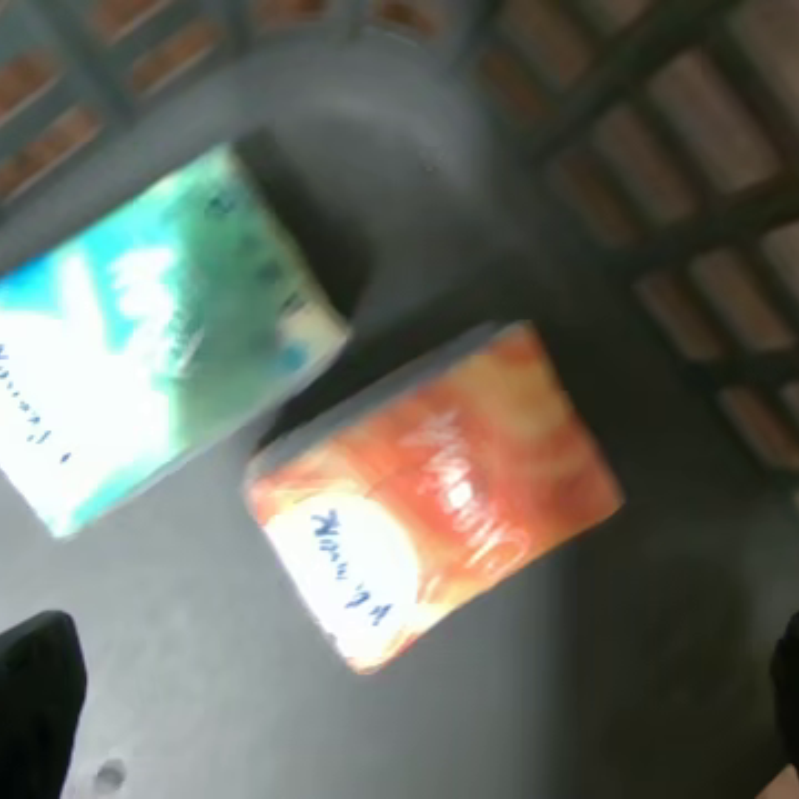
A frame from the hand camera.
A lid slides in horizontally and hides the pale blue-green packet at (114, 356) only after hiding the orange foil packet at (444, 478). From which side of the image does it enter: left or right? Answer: Right
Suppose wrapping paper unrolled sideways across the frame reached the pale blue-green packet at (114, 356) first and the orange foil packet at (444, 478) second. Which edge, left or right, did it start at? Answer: Left
